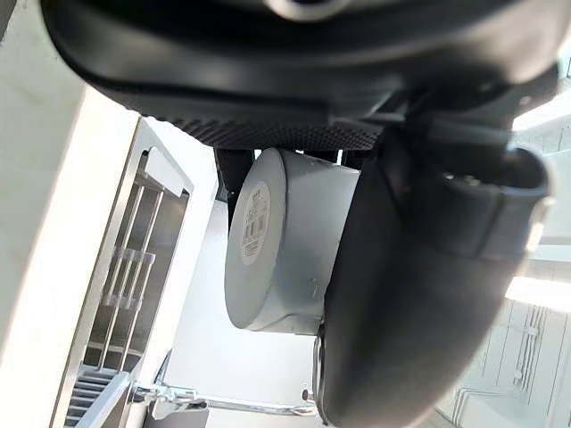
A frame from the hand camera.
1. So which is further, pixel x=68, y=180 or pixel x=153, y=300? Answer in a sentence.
Between pixel x=68, y=180 and pixel x=153, y=300, the object deeper in the scene is pixel x=153, y=300.
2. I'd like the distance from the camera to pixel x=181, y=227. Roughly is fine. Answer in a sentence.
Along the camera's viewing axis, pixel x=181, y=227 is 23 inches out.
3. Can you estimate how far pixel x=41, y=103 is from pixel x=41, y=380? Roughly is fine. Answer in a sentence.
The 3D distance between pixel x=41, y=380 and pixel x=41, y=103 comes to 8 inches.
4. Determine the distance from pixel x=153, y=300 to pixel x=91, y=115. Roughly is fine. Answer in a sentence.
The segment joining pixel x=153, y=300 and pixel x=91, y=115 has a length of 20 inches.
